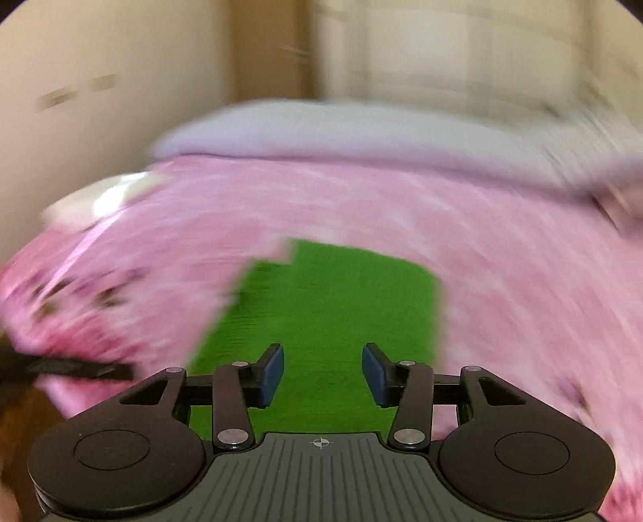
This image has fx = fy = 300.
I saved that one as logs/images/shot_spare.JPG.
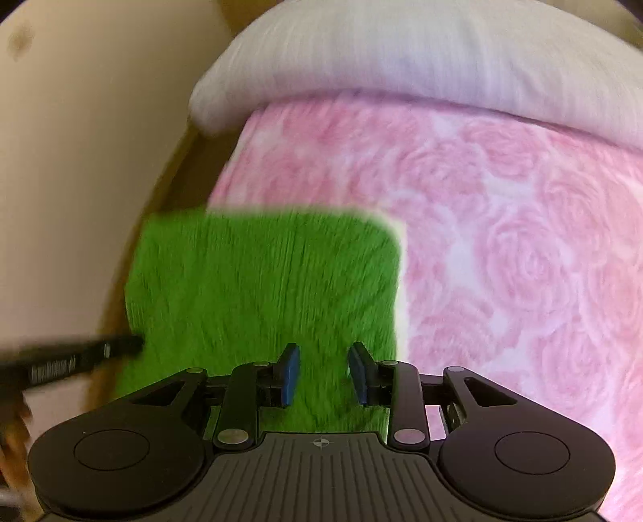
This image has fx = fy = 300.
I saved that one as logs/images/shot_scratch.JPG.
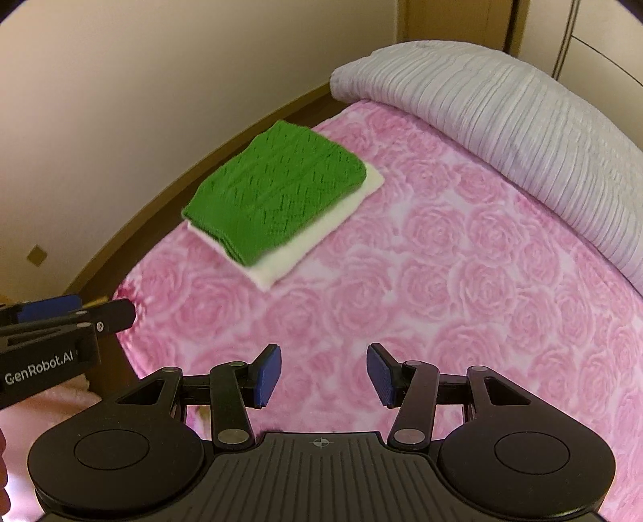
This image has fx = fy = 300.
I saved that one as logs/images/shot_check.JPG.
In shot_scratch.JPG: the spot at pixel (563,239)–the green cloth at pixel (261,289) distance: 33.1 cm
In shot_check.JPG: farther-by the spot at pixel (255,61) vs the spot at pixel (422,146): 56.7 cm
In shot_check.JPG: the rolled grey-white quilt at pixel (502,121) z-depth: 51.9 cm
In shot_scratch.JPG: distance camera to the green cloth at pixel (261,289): 19.4 cm
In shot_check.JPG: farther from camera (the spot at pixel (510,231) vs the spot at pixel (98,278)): the spot at pixel (98,278)
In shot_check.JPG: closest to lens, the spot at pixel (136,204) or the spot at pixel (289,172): the spot at pixel (289,172)
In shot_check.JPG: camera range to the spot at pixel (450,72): 59.0 cm
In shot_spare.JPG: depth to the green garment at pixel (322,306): 29.9 cm
